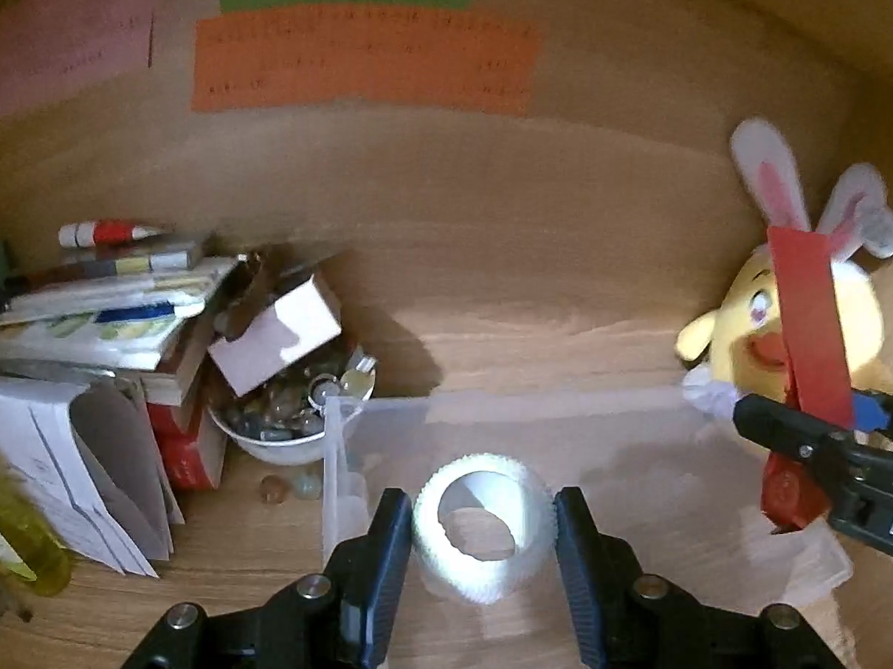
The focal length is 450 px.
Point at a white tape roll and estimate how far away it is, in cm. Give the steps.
Position in the image: (486, 481)
Opposite edges: (429, 479), (538, 568)
Size in pixels = √((538 - 429)² + (568 - 479)²) = 141 px
True size ≈ 3.6 cm
Distance = focal length · true size / size in pixels = 450 · 3.6 / 141 = 11.5 cm
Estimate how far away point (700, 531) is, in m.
0.279
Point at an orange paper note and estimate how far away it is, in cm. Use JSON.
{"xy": [314, 51], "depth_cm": 19.2}
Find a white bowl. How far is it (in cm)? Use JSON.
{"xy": [302, 451], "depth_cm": 23.6}
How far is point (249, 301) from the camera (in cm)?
20.2
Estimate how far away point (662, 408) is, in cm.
28.5
